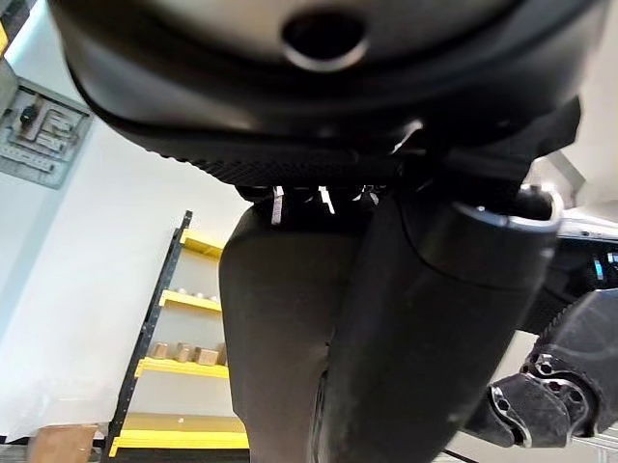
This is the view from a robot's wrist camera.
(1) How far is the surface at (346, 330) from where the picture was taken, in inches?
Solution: approx. 3.1 inches
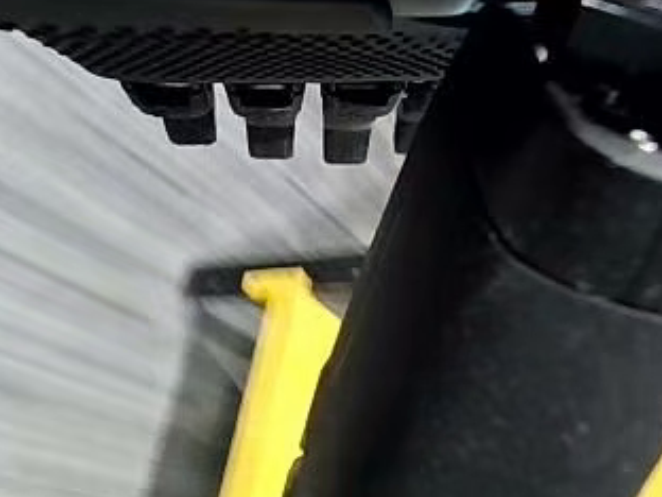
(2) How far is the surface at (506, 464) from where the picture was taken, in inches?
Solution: approx. 2.8 inches
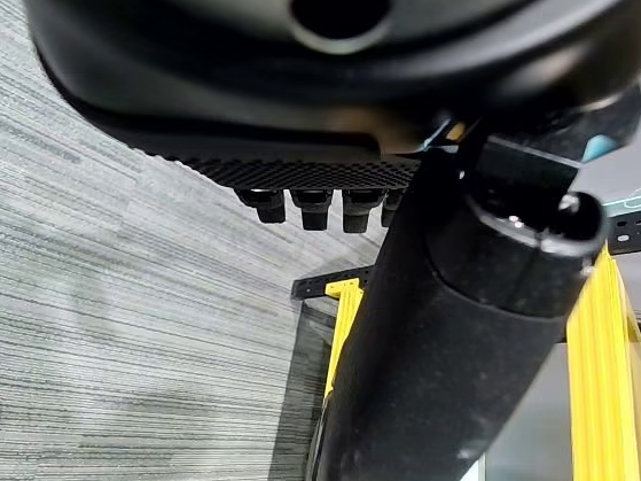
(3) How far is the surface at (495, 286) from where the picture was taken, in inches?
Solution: approx. 2.2 inches
